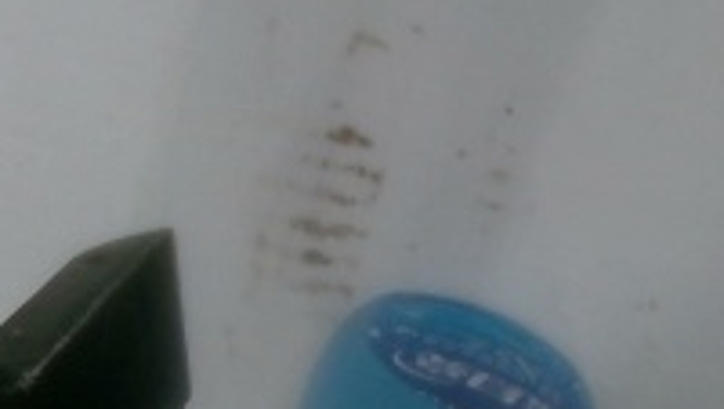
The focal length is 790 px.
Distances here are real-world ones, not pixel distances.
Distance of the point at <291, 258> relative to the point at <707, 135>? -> About 150 millimeters.
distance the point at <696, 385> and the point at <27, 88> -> About 267 millimeters.
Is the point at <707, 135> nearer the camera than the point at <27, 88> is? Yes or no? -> Yes.
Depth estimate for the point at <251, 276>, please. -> About 292 millimeters.
